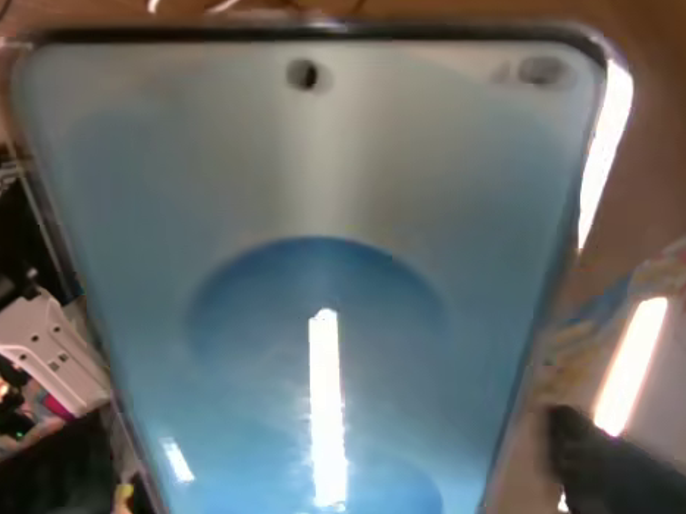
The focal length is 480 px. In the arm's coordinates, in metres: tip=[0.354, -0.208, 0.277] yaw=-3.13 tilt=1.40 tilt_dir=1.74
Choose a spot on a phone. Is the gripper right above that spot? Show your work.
Phone: at (315, 241)
Spot straight below the gripper: (337, 419)
Error right in the picture ≈ 0.023 m (as if seen from straight overhead; perspective puts the point's pixel left of the landing spot)
Error up in the picture ≈ 0.012 m
Picture right, in the arm's axes = (cos(yaw), sin(yaw)) = (cos(-3.13), sin(-3.13)) = (-1.000, -0.012)
Picture up, in the arm's axes = (-sin(yaw), cos(yaw)) = (0.012, -1.000)
Move = error right * picture right + error up * picture up = 0.023 * (-1.000, -0.012) + 0.012 * (0.012, -1.000) = (-0.023, -0.012) m
Goal = tip + move = (0.354, -0.208) + (-0.023, -0.012) = (0.331, -0.220) m
Length of the move = sqrt((-0.023)^2 + (-0.012)^2) = 0.026 m
Lined up (within 0.02 m)? 0.026 >= 0.02, so no
